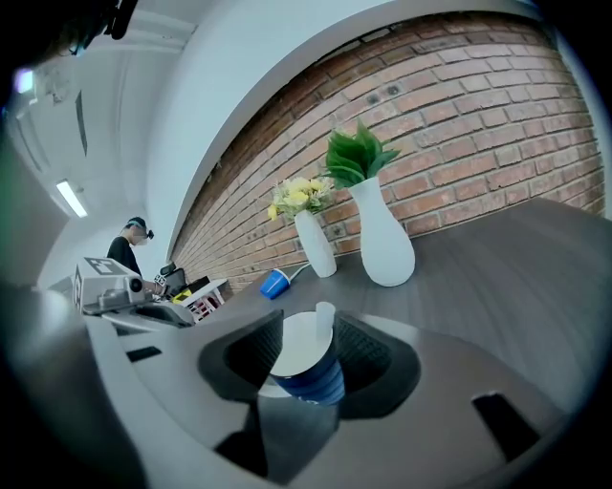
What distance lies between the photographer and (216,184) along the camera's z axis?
0.79 m

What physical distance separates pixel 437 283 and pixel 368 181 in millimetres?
215

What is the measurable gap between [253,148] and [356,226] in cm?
56.2

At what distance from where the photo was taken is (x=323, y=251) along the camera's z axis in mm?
412

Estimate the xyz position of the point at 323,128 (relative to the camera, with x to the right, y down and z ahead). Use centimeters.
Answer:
(5.8, -38.2, 41.2)

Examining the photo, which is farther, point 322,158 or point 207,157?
point 207,157

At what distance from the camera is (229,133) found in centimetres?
50.0

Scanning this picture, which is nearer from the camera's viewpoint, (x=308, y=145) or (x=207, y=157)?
(x=308, y=145)

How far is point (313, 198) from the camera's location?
0.39 m

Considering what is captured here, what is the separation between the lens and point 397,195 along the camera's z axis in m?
0.39

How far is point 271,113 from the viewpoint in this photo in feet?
1.54

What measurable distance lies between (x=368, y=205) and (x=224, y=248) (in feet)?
3.42

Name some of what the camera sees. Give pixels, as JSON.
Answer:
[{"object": "blue cup", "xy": [311, 377]}, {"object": "short white straw", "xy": [325, 317]}]

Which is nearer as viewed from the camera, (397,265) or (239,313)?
(397,265)

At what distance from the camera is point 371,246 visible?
0.26 metres

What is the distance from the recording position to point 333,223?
1.709 feet

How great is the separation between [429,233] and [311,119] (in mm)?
543

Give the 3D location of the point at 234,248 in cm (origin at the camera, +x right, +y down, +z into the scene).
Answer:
(-48.0, 4.8, 90.9)
